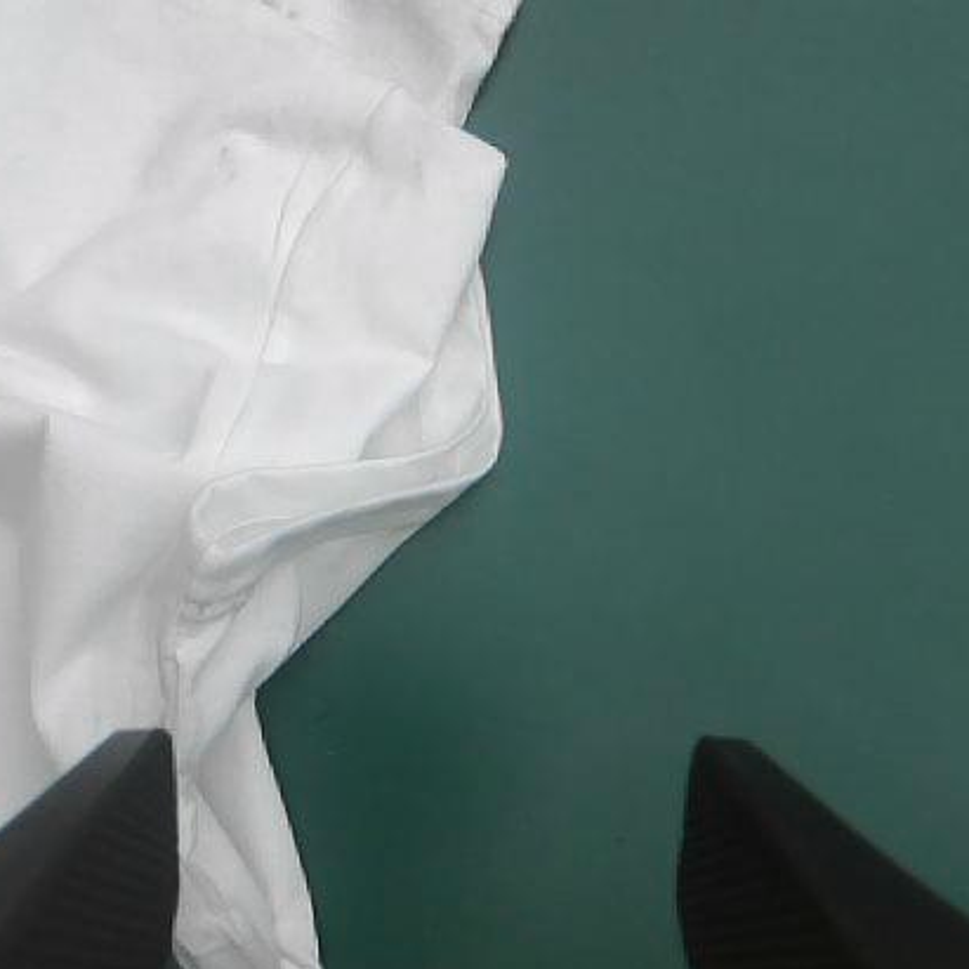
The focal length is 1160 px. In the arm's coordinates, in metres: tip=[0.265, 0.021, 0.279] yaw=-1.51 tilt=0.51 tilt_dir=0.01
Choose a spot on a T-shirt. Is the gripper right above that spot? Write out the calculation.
T-shirt: pixel (78, 328)
Where the gripper would land: (398, 730)
Gap right in the picture ≈ -0.089 m
Gap up in the picture ≈ 0.106 m
Picture right, in the arm's axes = (cos(yaw), sin(yaw)) = (cos(-1.51), sin(-1.51)) = (0.061, -0.998)
Picture up, in the arm's axes = (-sin(yaw), cos(yaw)) = (0.998, 0.061)
Move = gap right * picture right + gap up * picture up = -0.089 * (0.061, -0.998) + 0.106 * (0.998, 0.061) = (0.100, 0.095) m
Goal = tip + move = (0.265, 0.021) + (0.100, 0.095) = (0.365, 0.116) m
Distance to move = sqrt(0.100^2 + 0.095^2) = 0.138 m
Lined up (within 0.02 m)? 0.138 >= 0.02, so no
